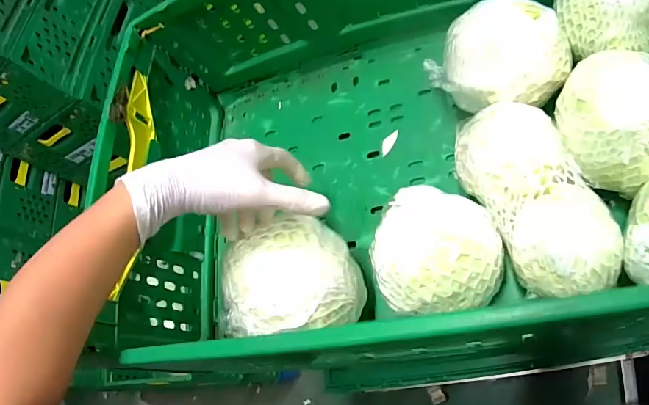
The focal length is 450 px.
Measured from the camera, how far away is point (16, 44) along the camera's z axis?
748 mm

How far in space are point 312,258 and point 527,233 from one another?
0.18 meters

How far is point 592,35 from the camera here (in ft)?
1.18

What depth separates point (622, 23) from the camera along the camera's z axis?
0.33 meters

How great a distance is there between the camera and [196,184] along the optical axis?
31.4 cm

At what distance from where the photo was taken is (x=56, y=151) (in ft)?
3.61

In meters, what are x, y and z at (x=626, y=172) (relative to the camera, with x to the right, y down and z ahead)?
(0.246, -0.036, 0.315)

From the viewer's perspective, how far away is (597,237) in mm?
300

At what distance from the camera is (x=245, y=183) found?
324mm

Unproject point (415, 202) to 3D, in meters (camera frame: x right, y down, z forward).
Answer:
(0.076, -0.001, 0.376)

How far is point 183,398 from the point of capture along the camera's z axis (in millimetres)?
1648

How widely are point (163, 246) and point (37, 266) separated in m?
0.25

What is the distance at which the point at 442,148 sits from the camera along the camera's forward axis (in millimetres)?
488

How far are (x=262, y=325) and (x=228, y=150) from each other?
0.14 meters

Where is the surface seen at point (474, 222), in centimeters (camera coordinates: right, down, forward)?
(12.1, 1.5, 35.4)

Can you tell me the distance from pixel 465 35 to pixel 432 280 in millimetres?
235
